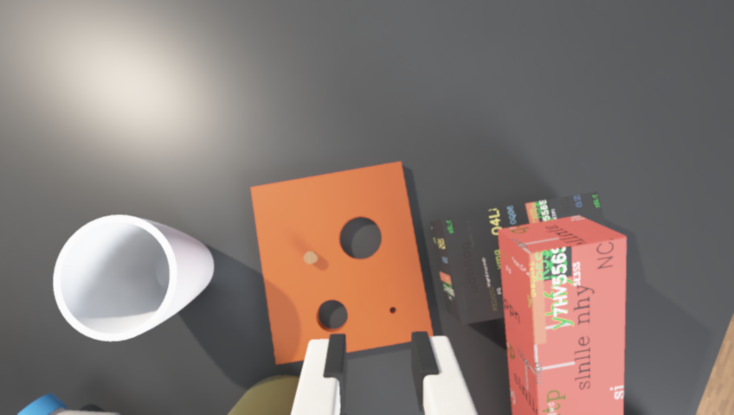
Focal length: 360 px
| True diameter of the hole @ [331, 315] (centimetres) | 2.4 centimetres |
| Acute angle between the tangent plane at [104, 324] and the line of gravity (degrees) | 4 deg |
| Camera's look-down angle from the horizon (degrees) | 85 deg |
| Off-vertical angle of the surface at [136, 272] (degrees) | 12 deg |
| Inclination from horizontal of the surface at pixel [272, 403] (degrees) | 90 deg |
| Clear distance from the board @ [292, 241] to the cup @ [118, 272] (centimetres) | 3.8 centimetres |
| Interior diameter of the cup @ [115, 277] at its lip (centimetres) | 6.5 centimetres |
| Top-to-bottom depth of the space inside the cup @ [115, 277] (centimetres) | 7.4 centimetres |
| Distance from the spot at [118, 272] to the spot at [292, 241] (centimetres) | 12.1 centimetres |
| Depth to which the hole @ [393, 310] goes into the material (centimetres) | 0.8 centimetres |
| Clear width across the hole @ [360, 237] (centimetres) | 3.4 centimetres |
